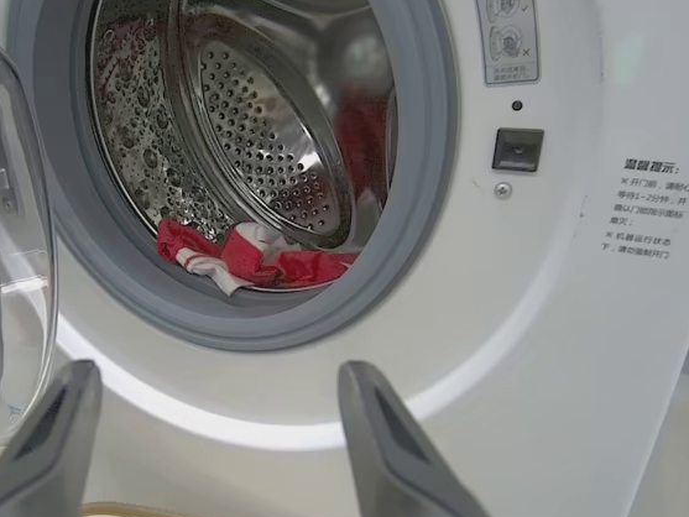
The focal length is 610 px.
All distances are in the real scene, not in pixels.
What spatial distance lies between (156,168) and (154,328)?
12.16 inches

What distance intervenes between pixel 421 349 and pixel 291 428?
4.83 inches

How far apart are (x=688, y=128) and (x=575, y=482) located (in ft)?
0.66

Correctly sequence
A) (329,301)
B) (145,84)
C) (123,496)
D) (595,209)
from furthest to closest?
(145,84)
(123,496)
(329,301)
(595,209)

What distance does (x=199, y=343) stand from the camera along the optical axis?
452 millimetres

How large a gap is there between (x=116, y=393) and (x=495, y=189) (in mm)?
329

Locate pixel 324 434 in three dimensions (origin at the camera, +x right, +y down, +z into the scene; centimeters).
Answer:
(-1.3, 12.6, 43.9)

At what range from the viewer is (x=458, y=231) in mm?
368

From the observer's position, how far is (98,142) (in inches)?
20.30

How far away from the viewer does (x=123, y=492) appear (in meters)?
0.54

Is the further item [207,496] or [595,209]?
[207,496]

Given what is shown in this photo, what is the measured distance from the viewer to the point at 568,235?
1.100 ft

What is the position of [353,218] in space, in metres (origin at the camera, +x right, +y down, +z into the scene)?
(0.007, -0.048, 0.775)

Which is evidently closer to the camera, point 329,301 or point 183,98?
point 329,301

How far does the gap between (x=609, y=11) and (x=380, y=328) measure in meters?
0.20

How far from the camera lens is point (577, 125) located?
326mm

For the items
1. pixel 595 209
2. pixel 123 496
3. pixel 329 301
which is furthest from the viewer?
pixel 123 496

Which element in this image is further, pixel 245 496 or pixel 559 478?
pixel 245 496

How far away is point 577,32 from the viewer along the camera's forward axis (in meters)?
0.31

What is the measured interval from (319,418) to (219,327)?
3.95 inches

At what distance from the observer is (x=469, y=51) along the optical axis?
0.33m

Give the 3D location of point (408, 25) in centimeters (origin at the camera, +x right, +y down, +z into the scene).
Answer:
(2.7, -11.0, 33.1)

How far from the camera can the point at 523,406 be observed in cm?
37.4
